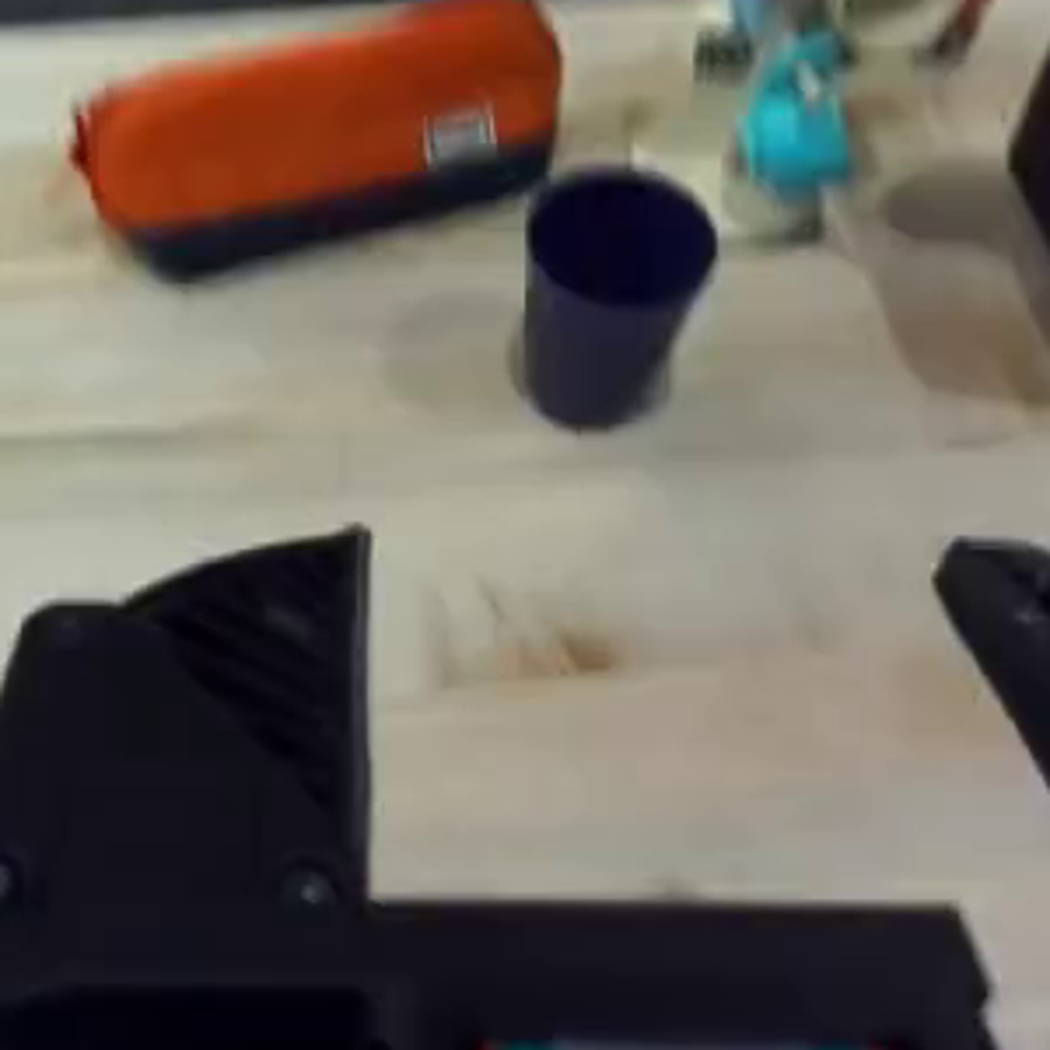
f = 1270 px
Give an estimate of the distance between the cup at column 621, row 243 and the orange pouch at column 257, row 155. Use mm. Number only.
168

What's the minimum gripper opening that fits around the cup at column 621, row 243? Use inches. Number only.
2.5

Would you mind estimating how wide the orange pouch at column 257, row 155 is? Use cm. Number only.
9.3

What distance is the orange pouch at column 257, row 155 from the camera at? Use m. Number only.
0.579

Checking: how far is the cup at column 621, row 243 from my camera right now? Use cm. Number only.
54.4

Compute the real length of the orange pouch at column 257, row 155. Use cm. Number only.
23.1

